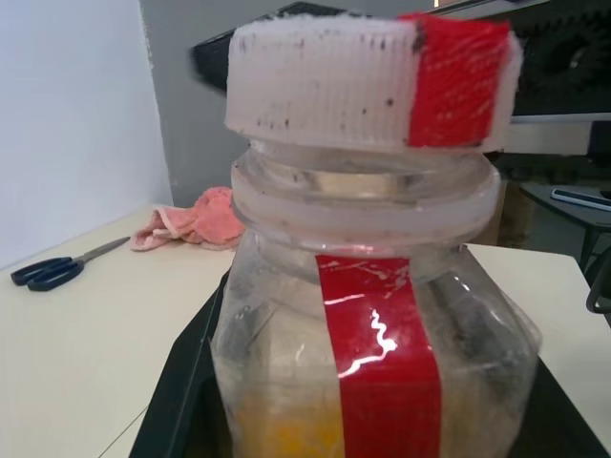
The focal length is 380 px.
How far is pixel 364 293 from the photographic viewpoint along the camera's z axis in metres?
0.06

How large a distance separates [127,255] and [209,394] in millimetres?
596

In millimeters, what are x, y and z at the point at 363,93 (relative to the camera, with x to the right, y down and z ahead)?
(9, -21, 59)

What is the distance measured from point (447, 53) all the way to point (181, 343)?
6.7cm

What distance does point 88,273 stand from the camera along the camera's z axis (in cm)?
54.8

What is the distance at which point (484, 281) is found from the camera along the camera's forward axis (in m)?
0.07

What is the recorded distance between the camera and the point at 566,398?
6.4 centimetres

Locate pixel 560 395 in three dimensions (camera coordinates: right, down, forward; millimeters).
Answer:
(44, 29, 64)

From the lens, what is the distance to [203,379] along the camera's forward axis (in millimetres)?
62

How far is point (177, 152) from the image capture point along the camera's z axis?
87.1cm

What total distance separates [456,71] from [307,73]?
0.02 meters

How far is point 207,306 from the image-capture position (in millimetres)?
75

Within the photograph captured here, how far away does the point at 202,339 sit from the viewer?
69 mm

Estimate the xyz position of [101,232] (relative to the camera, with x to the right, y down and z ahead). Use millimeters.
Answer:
(-384, 2, 705)

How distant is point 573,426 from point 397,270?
38mm

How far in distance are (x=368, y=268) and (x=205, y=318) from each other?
0.109 ft

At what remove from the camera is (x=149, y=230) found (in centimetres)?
63.0
